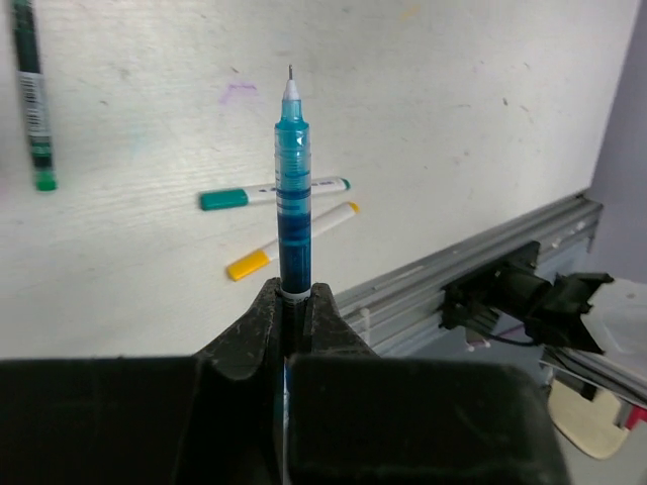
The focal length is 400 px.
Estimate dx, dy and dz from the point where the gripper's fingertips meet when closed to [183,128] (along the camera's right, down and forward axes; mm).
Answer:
(-77, -90, 96)

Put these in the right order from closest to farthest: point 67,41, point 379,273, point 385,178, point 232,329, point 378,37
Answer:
point 232,329 → point 67,41 → point 378,37 → point 385,178 → point 379,273

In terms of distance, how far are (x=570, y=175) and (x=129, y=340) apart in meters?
0.61

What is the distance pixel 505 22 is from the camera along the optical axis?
0.38 meters

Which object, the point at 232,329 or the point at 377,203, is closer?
the point at 232,329

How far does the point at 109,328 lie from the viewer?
0.26m

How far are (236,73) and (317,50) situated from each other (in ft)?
0.21

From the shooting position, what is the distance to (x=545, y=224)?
59.1 cm

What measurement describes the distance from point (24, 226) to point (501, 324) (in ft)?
1.95

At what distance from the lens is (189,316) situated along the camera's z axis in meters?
0.29

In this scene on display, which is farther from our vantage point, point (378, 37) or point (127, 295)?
point (378, 37)

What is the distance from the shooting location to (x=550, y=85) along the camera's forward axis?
18.16 inches

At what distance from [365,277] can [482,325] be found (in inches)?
10.48

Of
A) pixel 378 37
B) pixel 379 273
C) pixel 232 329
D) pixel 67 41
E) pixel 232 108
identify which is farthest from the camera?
pixel 379 273

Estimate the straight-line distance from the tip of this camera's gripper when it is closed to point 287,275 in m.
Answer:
0.03

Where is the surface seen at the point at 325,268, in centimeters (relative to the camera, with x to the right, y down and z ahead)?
(0.8, 2.0, 35.7)

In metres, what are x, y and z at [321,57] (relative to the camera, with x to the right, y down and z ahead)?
(0.004, -0.135, 0.282)

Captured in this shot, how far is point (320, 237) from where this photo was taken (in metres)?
0.34

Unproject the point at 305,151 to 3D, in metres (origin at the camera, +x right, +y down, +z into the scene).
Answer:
(-0.003, -0.025, 0.106)

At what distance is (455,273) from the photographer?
0.49 metres

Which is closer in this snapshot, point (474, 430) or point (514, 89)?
point (474, 430)

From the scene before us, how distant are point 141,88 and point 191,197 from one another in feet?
0.24

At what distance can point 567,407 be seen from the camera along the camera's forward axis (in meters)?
1.58

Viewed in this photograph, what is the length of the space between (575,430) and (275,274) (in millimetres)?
1799

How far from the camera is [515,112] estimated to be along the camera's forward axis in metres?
0.44

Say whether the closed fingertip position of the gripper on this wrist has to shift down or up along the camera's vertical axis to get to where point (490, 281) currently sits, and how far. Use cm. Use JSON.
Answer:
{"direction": "down", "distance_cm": 3.0}

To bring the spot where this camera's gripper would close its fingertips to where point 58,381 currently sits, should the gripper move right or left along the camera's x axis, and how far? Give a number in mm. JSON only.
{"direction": "left", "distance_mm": 17}
